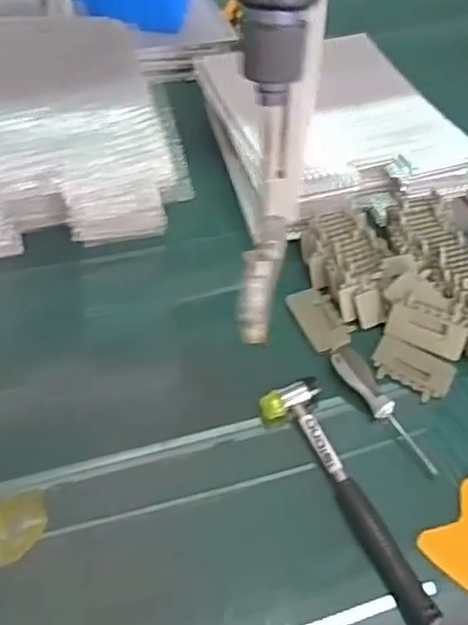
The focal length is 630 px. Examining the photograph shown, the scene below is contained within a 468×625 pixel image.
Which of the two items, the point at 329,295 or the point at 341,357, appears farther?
the point at 329,295

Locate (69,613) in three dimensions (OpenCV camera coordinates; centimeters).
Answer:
(-35.7, 65.3, 150.0)

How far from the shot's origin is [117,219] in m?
0.778

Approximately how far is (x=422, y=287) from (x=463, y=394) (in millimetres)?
308

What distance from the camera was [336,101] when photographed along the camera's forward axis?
0.931m

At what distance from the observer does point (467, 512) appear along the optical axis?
59.2 centimetres

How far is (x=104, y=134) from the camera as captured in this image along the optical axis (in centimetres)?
61.2

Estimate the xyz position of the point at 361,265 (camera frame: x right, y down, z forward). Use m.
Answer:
(0.150, -0.056, 0.725)

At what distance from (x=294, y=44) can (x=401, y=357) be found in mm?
492

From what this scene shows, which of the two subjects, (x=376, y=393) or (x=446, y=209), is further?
(x=446, y=209)

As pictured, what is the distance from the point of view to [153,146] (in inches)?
24.00

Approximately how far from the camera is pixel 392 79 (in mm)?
912

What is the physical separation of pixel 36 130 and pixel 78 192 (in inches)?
3.34

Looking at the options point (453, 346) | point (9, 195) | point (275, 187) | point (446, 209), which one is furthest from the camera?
point (446, 209)

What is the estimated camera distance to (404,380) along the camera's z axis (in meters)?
0.670

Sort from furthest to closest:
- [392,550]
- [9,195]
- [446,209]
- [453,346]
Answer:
[446,209]
[453,346]
[9,195]
[392,550]

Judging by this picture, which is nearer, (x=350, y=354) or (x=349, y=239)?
(x=350, y=354)

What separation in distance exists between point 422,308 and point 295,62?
1.614 feet

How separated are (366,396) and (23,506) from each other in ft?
2.181

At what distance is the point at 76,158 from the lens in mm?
610

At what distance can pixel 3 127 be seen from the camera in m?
0.621

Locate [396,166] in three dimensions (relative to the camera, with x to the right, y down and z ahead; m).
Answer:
(0.206, -0.185, 0.769)

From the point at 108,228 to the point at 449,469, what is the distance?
661 millimetres
